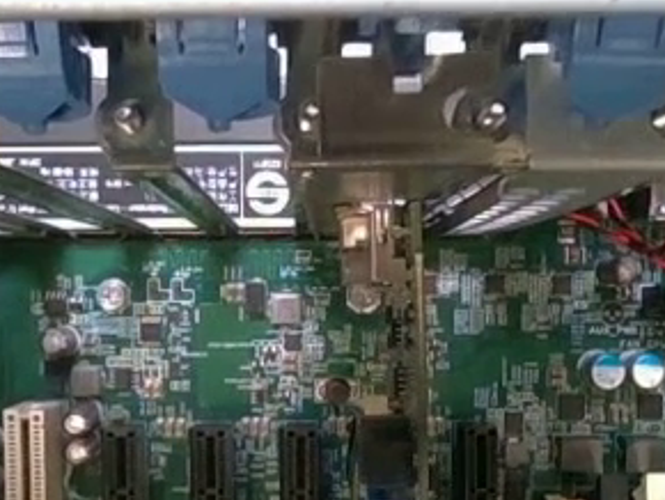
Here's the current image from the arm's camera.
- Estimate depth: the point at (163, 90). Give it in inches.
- 3.6 inches
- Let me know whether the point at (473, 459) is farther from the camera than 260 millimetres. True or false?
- false
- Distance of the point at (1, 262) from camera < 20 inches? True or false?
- true
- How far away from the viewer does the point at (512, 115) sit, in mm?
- 104 millimetres
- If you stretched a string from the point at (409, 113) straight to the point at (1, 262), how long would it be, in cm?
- 13.8 centimetres
